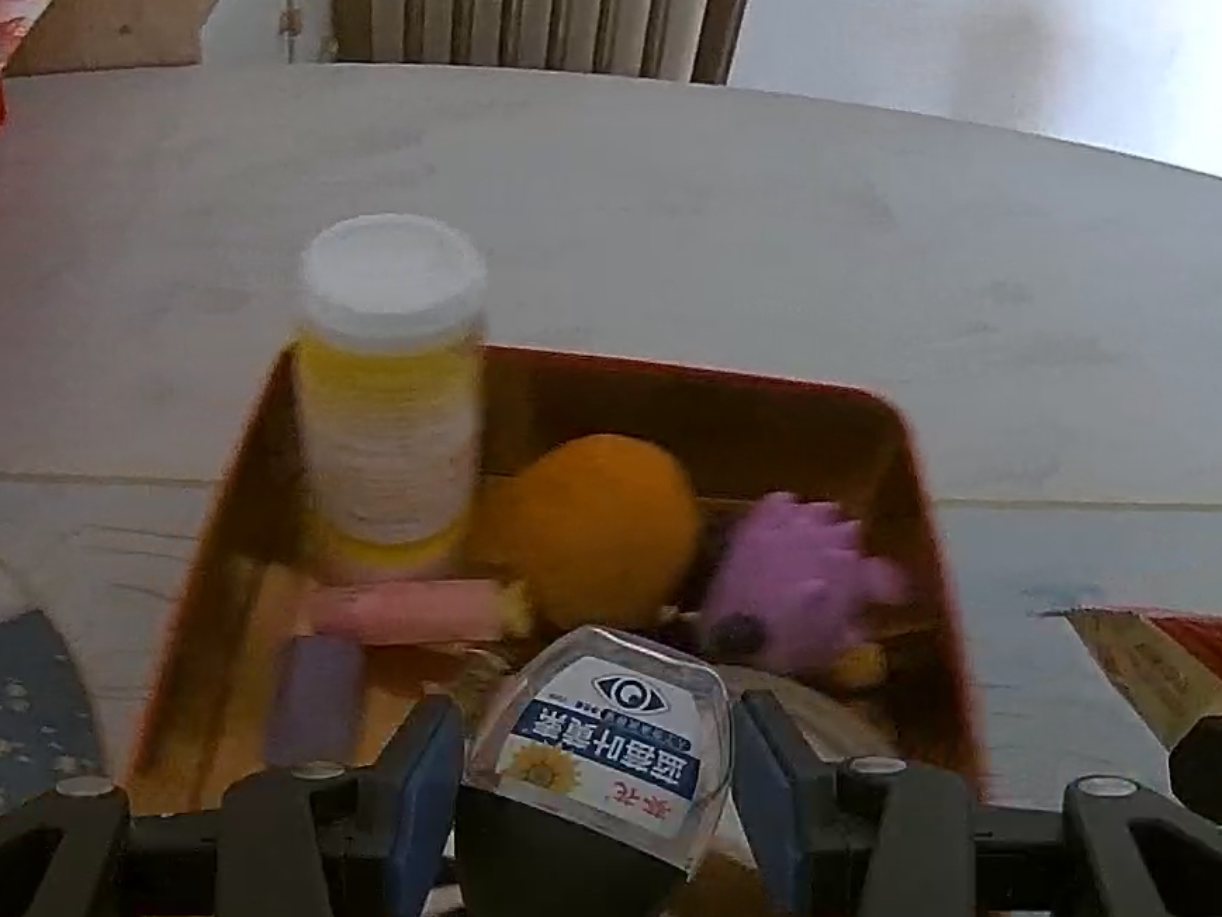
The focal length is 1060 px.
Operator: How must the purple toy at (789, 594) translate in the camera frame (left/right, up/down, forward/back) to arrive where the white cap at (376, 276) is? I need it in cm.
Robot: left 9.7; up 7.4; back 3.2
Operator: With the gripper camera view in mind, would the white cap at (376, 276) be wider than 1.7 centimeters?
Robot: Yep.
